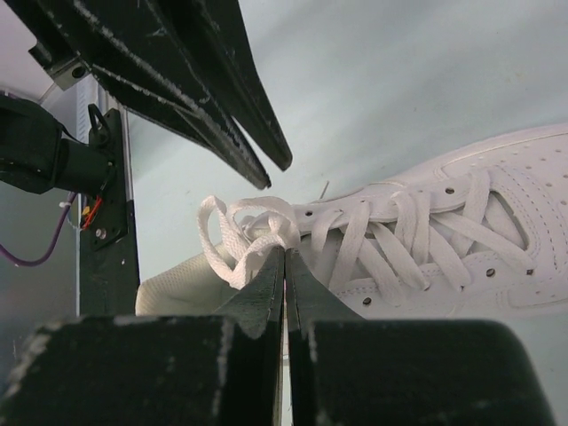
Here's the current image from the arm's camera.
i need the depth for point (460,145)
0.226 metres, roughly.
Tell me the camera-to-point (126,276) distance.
Depth: 0.401 metres.
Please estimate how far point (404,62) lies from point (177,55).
It's about 0.206 metres.
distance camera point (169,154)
The camera is 0.408 metres from point (169,154).
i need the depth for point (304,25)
About 0.328 metres.
